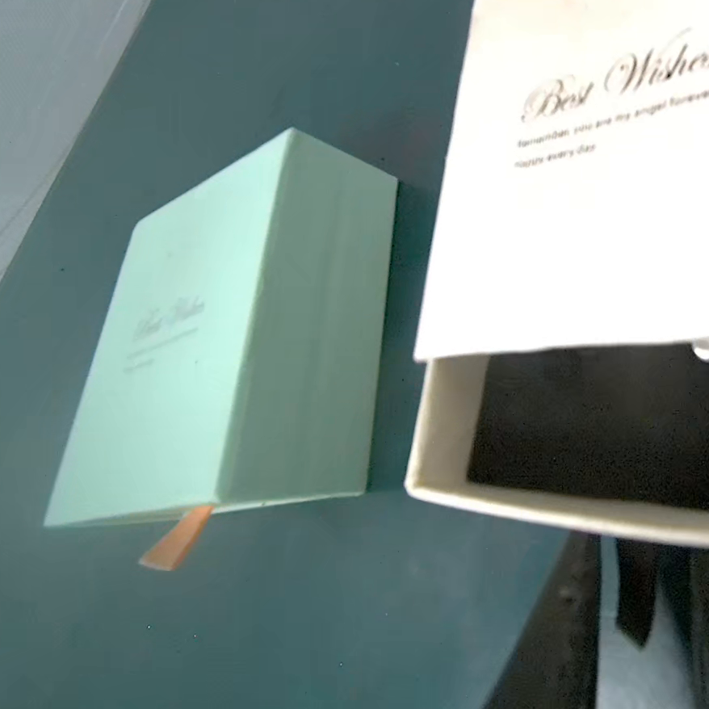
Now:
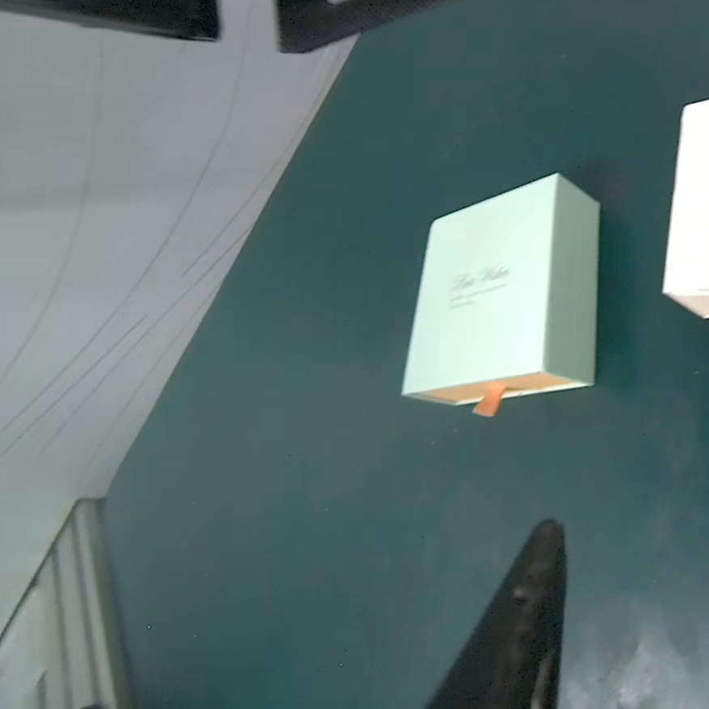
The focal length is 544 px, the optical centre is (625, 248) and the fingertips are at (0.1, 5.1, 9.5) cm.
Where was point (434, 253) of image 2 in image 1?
[128, 274]
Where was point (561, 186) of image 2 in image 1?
[298, 148]
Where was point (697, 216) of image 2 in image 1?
[479, 196]
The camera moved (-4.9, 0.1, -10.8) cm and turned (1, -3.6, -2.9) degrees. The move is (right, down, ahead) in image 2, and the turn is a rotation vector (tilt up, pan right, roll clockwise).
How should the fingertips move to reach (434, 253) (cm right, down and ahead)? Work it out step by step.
Match in image 1: (128, 274)
Lens distortion: small
Corrected for the turn = (128, 274) rotated by (-1, 3.6, 2.9) degrees = (186, 259)
Parallax in x = 186 - 434 = -248 px
Pixels from centre = 186 - 625 = -439 px
Depth = (focal length * move right - pixels from centre * move ahead) / parallax = (544 * (-4.9) - (-439) * (-10.8)) / (-248) = (-2665.6 - 4741.2) / (-248) = -7406.8 / (-248) = 29.9 cm
Right of the camera = (x - centre x) * depth / focal length = (434 - 625) * 29.9 / 544 = -10.5 cm
Down from the camera = (y - centre y) * depth / focal length = (253 - 248) * 29.9 / 544 = 0.3 cm
Offset = (right, down, depth) - fingertips = (-10.5, 0.3, 29.9) - (0.1, 5.1, 9.5) = (-10.6, -4.8, 20.4) cm
Between the fingers? no
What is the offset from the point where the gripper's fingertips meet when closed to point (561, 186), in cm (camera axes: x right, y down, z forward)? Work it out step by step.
Match in image 1: (298, 148)
Lens distortion: small
Corrected for the turn = (298, 148) rotated by (-1, 3.6, 2.9) degrees = (349, 146)
Parallax in x = 349 - 561 = -212 px
Pixels from centre = 349 - 625 = -276 px
Depth = (focal length * move right - pixels from centre * move ahead) / parallax = (544 * (-4.9) - (-276) * (-10.8)) / (-212) = (-2665.6 - 2980.8) / (-212) = -5646.4 / (-212) = 26.6 cm
Right of the camera: about -3.2 cm
Down from the camera: about -2.8 cm
Offset = (right, down, depth) - fingertips = (-3.2, -2.8, 26.6) - (0.1, 5.1, 9.5) = (-3.3, -7.9, 17.1) cm
Between the fingers? no
